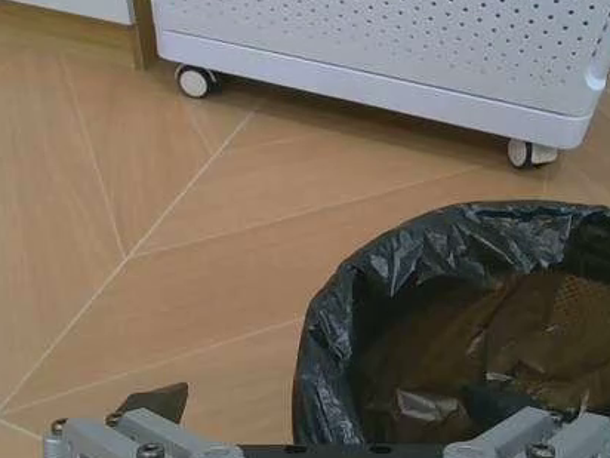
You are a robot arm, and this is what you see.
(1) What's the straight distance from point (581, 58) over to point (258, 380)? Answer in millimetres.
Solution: 463
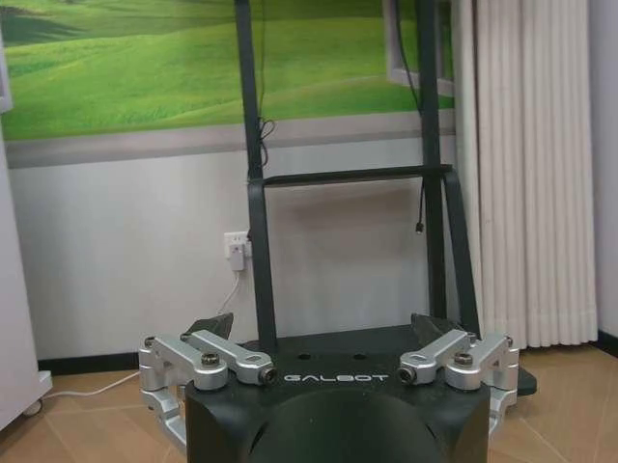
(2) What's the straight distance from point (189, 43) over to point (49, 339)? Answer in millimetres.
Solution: 1054
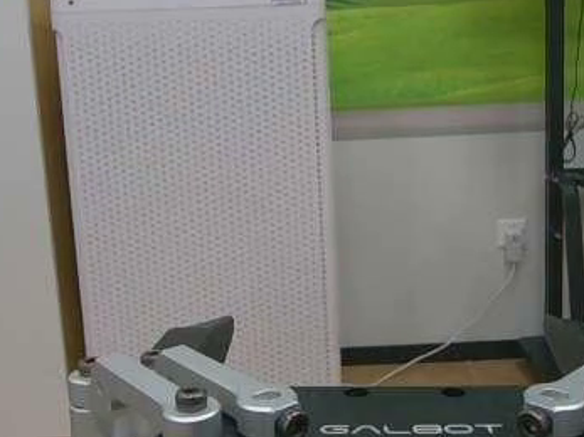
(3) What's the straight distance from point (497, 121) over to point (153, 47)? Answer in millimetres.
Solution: 1000
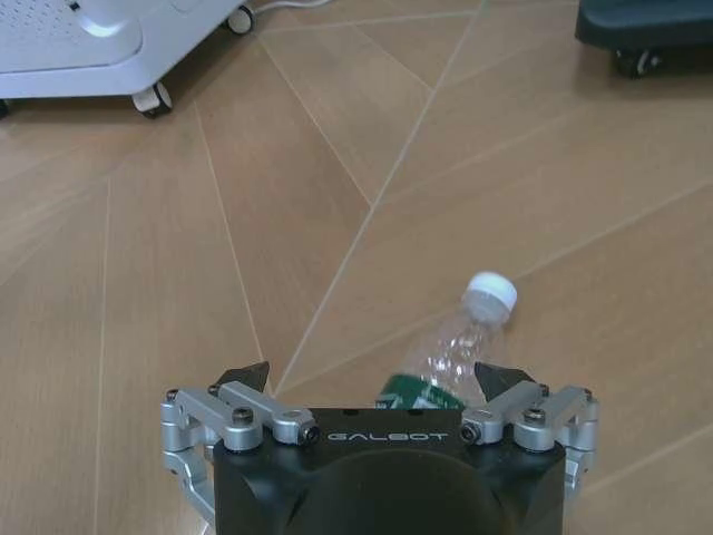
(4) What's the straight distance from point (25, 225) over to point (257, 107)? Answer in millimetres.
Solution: 349
